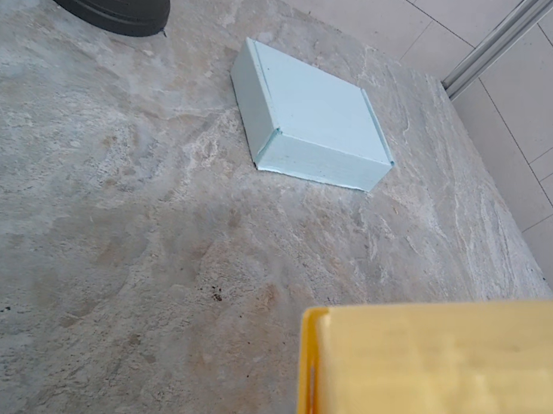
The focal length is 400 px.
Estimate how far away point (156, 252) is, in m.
0.263
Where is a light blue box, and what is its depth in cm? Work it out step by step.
Pixel: (314, 134)
Opposite edges: (236, 95), (392, 166)
Size in pixels = sqrt((392 - 236)**2 + (166 - 95)**2) = 171 px
Actual size ~ 16.9 cm
Distance from the camera = focal length * actual size / size in pixels = 400 * 16.9 / 171 = 39.5 cm
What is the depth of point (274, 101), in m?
0.347
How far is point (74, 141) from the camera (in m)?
0.263
